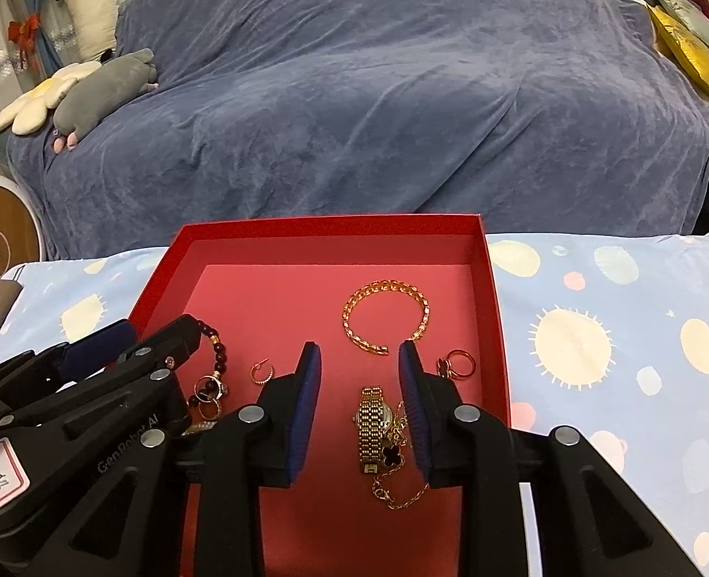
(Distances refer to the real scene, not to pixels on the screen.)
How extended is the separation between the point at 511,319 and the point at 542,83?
61.4 cm

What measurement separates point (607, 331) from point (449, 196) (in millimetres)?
510

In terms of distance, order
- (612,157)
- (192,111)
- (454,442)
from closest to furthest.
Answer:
(454,442)
(612,157)
(192,111)

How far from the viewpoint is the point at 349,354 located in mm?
219

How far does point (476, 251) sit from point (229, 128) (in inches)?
24.13

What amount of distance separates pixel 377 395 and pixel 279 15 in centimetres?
105.7

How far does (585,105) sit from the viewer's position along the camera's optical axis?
505mm

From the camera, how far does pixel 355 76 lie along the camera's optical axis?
59.4 centimetres

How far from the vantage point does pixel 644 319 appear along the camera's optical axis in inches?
7.60

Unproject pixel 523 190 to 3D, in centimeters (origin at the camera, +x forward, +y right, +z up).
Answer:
(61.7, 35.3, 19.9)

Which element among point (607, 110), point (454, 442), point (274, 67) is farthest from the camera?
point (274, 67)

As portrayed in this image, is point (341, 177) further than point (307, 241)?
Yes

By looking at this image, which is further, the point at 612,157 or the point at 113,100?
the point at 113,100

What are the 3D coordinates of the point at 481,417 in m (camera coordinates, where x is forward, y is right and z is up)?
(0.078, 0.032, -0.034)

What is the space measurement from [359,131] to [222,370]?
53.5 cm

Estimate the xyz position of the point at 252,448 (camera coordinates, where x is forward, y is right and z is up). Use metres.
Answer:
(0.073, -0.025, -0.039)

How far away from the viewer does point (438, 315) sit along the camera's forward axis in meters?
0.226

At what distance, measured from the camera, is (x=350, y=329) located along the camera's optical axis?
8.77 inches

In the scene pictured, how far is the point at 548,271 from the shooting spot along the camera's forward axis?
9.52 inches

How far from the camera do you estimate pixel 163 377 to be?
91mm

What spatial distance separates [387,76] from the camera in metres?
0.581

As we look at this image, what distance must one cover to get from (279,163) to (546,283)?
1.898ft
